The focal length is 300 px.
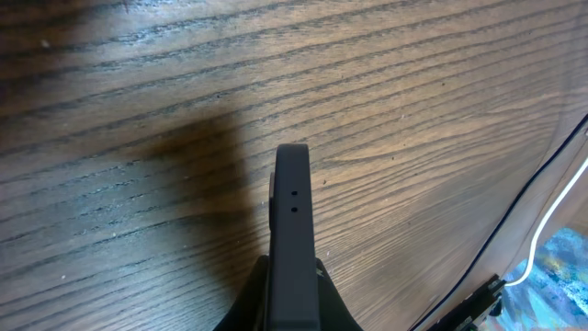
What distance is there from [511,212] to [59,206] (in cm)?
46.0

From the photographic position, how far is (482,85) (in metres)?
0.183

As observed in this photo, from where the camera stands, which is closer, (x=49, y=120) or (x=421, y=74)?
(x=49, y=120)

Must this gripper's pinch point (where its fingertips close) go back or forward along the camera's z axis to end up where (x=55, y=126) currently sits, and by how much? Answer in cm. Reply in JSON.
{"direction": "back", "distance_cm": 2.0}

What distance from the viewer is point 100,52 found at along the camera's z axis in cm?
7.3

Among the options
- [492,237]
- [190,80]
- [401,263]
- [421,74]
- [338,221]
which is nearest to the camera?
[190,80]

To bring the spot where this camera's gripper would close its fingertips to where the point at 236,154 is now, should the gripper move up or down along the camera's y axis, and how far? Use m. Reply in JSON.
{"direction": "up", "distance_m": 0.038}

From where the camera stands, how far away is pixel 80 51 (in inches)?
2.78

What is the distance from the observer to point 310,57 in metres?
0.106

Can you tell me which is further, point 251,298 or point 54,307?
point 54,307

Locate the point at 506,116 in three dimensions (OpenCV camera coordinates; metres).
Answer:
(0.161, -0.038, 0.225)

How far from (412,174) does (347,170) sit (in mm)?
61

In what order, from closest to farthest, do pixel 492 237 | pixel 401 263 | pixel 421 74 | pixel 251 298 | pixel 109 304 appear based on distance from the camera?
pixel 251 298
pixel 109 304
pixel 421 74
pixel 401 263
pixel 492 237

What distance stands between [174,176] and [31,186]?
0.119 feet

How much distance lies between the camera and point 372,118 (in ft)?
0.461

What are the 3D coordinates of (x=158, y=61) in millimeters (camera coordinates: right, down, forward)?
(-37, -28, 81)

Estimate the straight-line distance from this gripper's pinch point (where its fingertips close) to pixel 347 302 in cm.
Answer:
15.8

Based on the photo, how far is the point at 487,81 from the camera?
0.603 feet

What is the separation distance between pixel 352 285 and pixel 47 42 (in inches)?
8.44

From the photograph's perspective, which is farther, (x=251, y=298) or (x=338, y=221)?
(x=338, y=221)

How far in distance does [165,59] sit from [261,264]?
0.063 meters

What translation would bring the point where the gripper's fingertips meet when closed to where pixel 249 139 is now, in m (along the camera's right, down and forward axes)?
(-0.016, -0.043, 0.013)

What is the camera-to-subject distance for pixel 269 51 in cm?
9.7

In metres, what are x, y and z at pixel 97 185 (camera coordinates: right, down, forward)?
(-0.058, 0.006, 0.087)

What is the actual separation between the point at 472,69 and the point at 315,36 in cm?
11.5

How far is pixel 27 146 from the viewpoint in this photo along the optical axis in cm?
7.4

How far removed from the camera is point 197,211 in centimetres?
11.1
